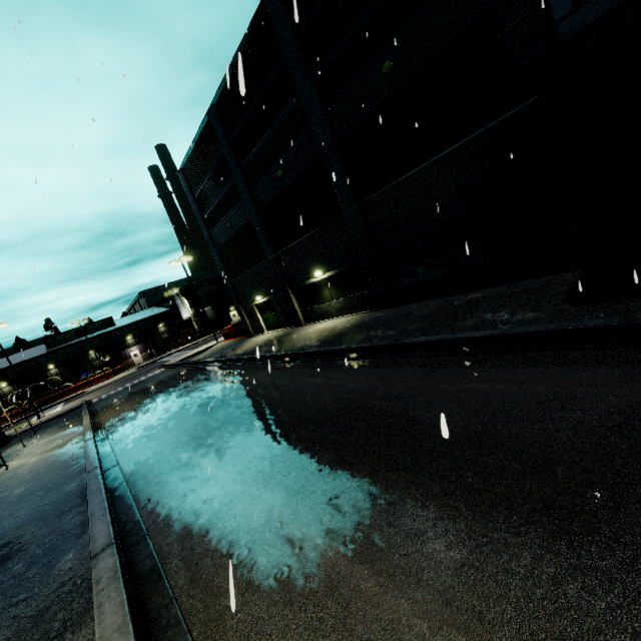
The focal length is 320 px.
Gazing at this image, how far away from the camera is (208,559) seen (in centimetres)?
420

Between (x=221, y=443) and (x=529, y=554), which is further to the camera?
(x=221, y=443)

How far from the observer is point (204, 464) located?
23.2 feet

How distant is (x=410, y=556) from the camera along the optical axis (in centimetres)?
317

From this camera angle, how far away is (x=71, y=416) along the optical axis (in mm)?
25562

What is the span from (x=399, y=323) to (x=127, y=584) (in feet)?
34.3

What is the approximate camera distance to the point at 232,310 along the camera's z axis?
6372 cm

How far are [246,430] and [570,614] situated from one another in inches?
268

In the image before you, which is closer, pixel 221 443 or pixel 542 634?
pixel 542 634

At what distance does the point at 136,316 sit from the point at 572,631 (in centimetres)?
7513

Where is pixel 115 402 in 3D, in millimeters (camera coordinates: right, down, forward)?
(-14499, 5778, 22688)

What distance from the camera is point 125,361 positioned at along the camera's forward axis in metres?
61.3

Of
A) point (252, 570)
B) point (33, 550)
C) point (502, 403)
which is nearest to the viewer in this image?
point (252, 570)

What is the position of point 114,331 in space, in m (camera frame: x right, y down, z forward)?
(-37.97, 1.94, 59.12)

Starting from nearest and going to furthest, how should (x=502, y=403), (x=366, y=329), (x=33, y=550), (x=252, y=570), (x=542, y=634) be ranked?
(x=542, y=634), (x=252, y=570), (x=502, y=403), (x=33, y=550), (x=366, y=329)

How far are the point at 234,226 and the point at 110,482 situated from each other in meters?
19.4

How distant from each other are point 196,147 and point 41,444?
21263mm

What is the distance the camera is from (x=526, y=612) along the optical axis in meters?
2.39

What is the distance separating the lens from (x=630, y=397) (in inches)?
160

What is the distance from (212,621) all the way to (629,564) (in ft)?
12.4

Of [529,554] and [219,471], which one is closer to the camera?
[529,554]

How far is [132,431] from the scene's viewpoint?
1253cm

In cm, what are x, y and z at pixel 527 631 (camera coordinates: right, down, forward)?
(147, 222, 229)
